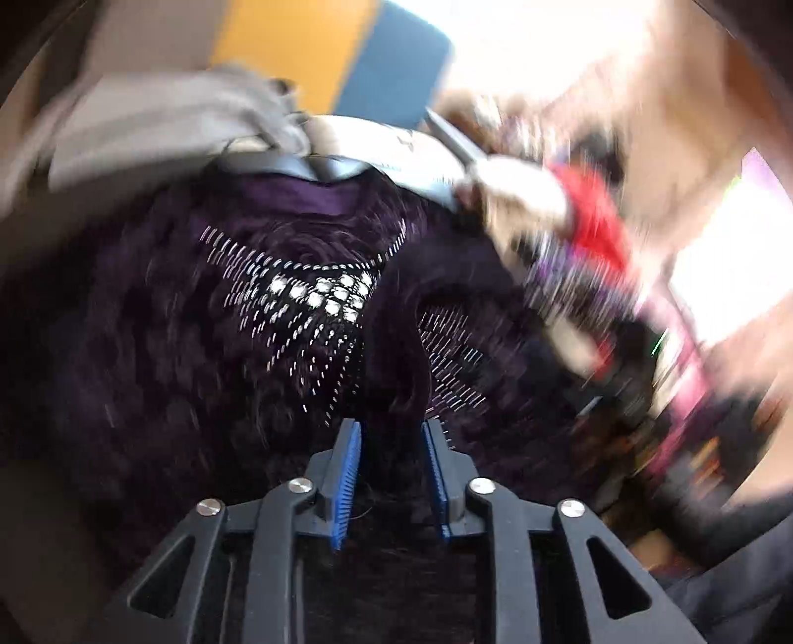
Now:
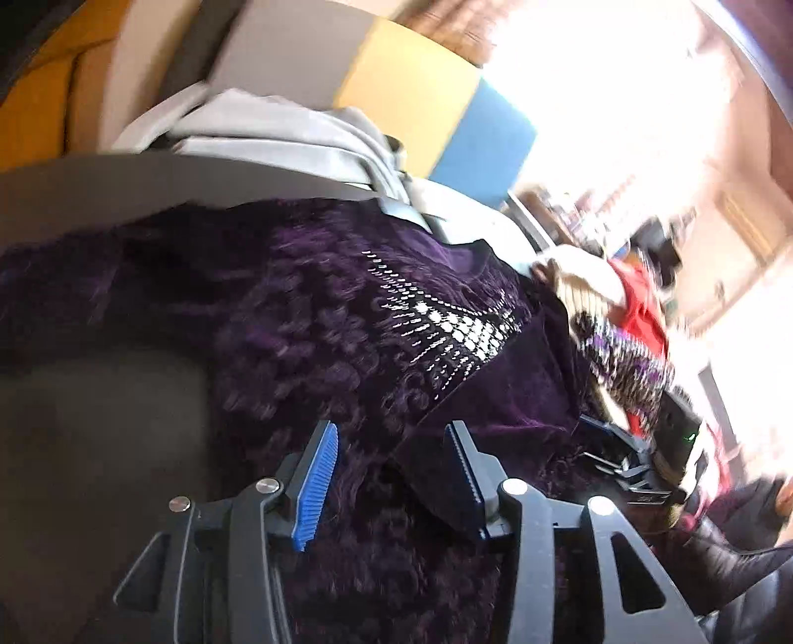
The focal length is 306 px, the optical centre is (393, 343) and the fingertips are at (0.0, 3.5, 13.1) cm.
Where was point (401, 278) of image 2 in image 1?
[250, 251]
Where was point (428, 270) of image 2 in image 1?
[289, 227]
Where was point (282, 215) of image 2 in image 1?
[106, 221]
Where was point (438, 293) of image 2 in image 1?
[303, 255]
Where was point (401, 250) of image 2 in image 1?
[253, 212]
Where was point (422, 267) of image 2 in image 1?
[280, 226]
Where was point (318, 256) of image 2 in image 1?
[144, 259]
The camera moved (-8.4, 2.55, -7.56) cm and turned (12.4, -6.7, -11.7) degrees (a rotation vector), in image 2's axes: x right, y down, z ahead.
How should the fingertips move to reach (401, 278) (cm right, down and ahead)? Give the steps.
Same point in image 1: (250, 251)
Lens distortion: too large to triangulate
Depth by eye ≈ 31.4 cm
Right of the camera = (x - centre x) × depth / focal length = (401 - 393) × 31.4 / 306 = 0.8 cm
Down from the camera = (y - centre y) × depth / focal length = (278 - 343) × 31.4 / 306 = -6.7 cm
Offset = (right, down, depth) - fingertips = (0.8, -6.7, 31.4) - (0.0, 3.5, 13.1) = (0.8, -10.2, 18.3) cm
Is that point where the fingertips would close? no
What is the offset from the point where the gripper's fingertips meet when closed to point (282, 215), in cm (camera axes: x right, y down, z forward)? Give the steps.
Same point in image 1: (106, 221)
Lens distortion: too large to triangulate
Depth by eye ≈ 27.5 cm
Right of the camera ≈ -11.2 cm
Down from the camera ≈ -12.9 cm
Offset = (right, down, depth) - fingertips = (-11.2, -12.9, 27.5) - (0.0, 3.5, 13.1) = (-11.2, -16.4, 14.4) cm
Is that point where the fingertips would close? no
